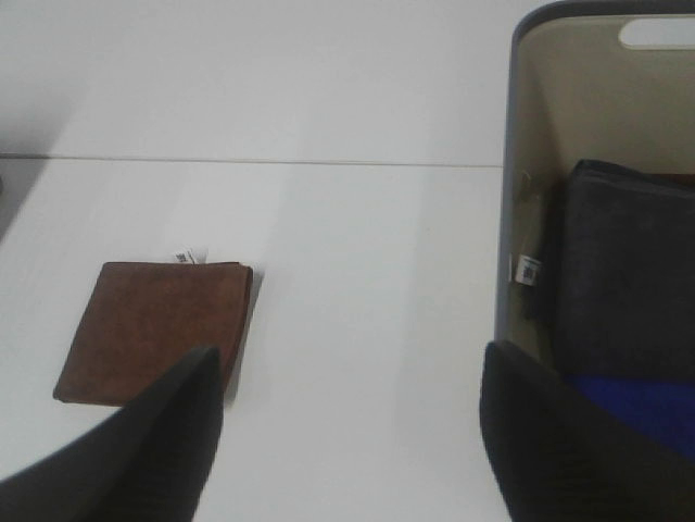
* **closer one (point 402,386, point 468,138):** point 402,386
* **nearer item, the dark folded cloth located at 624,271 vs point 101,34:** dark folded cloth located at 624,271
* **point 181,287 distance to camera (cm):** 55.0
